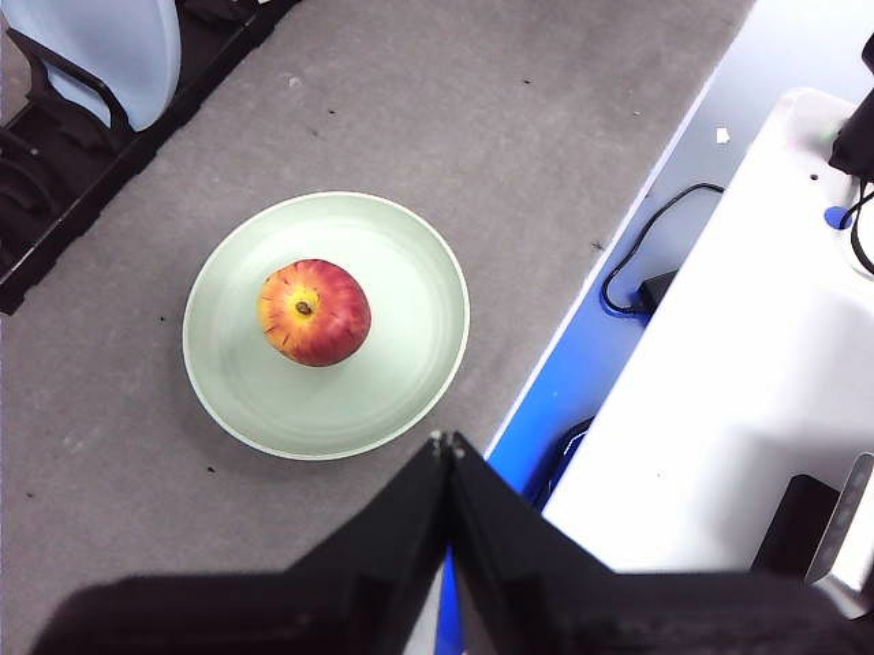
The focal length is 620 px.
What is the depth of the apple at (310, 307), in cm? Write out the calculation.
Physical size ≈ 7.1 cm
Edges: (289, 264), (338, 361)
Apparent size = √((338 - 289)² + (361 - 264)²) = 109 px
Depth = focal length × physical size / apparent size = 620 × 7.1 / 109 = 40.4 cm
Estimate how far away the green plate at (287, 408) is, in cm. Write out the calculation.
Physical size ≈ 19.9 cm
Edges: (183, 326), (467, 326)
Apparent size = 467 - 183 = 284 px
Depth = focal length × physical size / apparent size = 620 × 19.9 / 284 = 43.4 cm
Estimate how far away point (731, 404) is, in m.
0.42
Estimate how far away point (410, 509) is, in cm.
9.5
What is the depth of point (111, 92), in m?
0.46
